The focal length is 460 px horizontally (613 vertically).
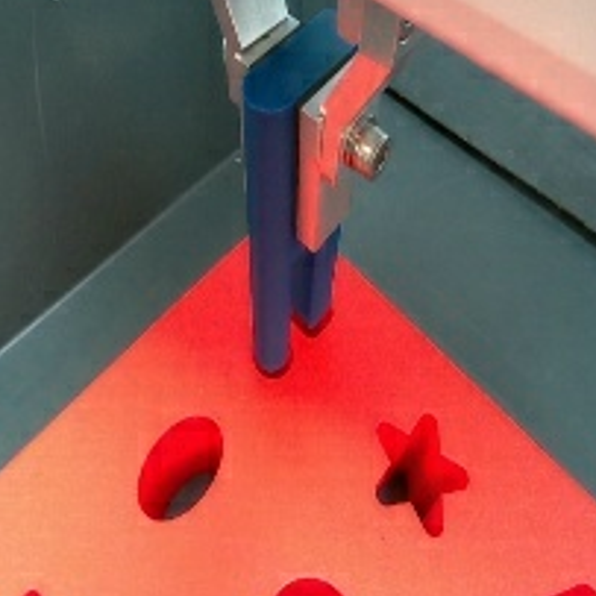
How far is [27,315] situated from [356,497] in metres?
0.200

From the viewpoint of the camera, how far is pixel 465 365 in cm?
26.7

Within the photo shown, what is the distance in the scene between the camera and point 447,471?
190 mm

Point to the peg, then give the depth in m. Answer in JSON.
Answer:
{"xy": [286, 239], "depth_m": 0.146}

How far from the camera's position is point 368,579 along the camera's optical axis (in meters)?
0.165

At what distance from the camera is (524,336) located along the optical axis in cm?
27.9

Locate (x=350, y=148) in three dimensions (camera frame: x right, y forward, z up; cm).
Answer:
(1.3, 11.6, 2.8)

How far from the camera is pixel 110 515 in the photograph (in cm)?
16.8

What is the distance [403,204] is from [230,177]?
0.400 ft

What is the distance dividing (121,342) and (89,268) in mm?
46

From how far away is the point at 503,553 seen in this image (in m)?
0.173

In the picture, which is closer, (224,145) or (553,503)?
(553,503)

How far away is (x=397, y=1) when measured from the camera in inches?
2.93

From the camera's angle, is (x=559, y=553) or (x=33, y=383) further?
(x=33, y=383)

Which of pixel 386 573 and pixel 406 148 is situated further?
pixel 406 148

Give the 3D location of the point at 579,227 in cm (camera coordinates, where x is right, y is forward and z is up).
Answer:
(19.0, 31.8, 3.6)

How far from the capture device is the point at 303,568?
6.51 inches

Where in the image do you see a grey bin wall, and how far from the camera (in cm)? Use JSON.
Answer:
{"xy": [51, 180], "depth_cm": 24.3}

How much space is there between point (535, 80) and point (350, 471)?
138mm
